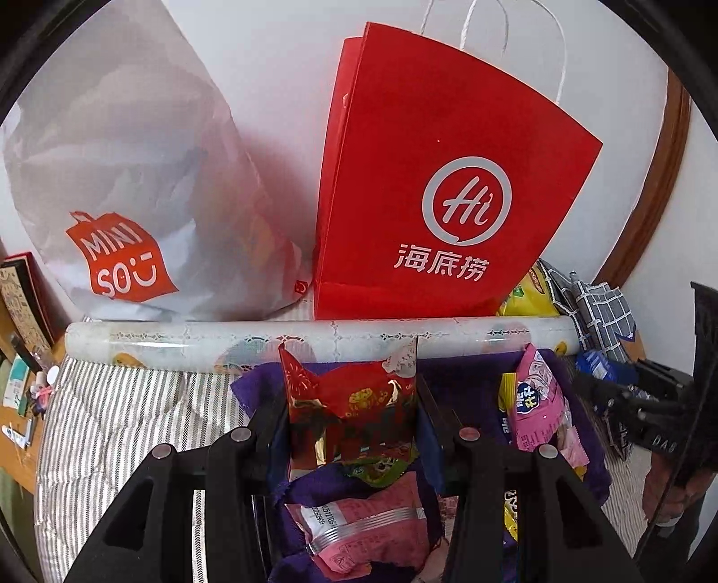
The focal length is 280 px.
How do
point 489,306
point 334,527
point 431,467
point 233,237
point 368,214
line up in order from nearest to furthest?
point 431,467 → point 334,527 → point 233,237 → point 368,214 → point 489,306

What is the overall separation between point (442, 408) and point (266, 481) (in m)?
0.062

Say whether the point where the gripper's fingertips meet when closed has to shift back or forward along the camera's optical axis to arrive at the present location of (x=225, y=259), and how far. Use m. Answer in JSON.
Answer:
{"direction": "forward", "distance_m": 0.052}

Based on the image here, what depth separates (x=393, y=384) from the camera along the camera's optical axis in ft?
0.290

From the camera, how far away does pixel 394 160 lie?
171 mm

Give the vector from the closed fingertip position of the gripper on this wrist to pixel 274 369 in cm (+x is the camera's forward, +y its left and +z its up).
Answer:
(6.5, 5.9, -0.8)

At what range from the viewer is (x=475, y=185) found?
0.187 meters

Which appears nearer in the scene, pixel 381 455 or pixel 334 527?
pixel 381 455

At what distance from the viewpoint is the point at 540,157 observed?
16.1 centimetres

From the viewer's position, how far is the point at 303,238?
32.5 centimetres

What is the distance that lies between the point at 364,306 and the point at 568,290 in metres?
0.336

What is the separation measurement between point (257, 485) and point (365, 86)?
7.97 inches

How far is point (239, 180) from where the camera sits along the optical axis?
0.569 feet

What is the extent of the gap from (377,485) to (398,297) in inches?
6.82

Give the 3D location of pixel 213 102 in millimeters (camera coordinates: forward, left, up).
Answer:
(121, 90, 134)

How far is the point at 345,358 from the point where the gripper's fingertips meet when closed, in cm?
8.5

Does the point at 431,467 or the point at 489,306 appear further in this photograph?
the point at 489,306

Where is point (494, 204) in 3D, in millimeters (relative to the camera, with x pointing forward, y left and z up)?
(199, -119, 91)

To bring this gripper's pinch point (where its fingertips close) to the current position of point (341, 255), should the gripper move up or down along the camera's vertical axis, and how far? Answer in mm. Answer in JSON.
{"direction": "up", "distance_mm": 83}

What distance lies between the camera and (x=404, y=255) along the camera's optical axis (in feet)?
0.772

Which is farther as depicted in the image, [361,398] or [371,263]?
[371,263]

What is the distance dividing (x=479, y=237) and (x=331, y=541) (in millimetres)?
255

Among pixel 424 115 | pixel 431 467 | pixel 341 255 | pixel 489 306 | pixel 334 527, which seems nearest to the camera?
pixel 431 467

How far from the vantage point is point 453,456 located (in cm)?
6.9

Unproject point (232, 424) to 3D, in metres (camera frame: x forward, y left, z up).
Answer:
(0.193, 0.097, -0.091)

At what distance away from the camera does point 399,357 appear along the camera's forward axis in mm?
97

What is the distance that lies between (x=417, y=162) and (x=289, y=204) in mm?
176
